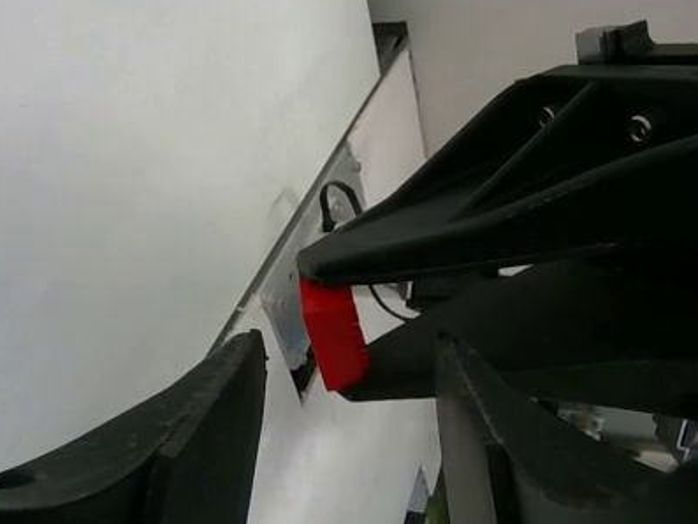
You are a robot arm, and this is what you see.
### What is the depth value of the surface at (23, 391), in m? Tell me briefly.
0.314 m from the camera.

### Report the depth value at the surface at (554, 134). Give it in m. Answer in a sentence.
It's roughly 0.156 m from the lens.

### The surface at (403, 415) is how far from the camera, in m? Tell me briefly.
Estimated at 0.860 m.

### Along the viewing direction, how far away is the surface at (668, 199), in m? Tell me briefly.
0.124 m from the camera.

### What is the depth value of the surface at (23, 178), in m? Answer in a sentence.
The surface at (23, 178) sits about 0.307 m away.

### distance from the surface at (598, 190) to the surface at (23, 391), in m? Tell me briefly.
Close to 0.277 m.

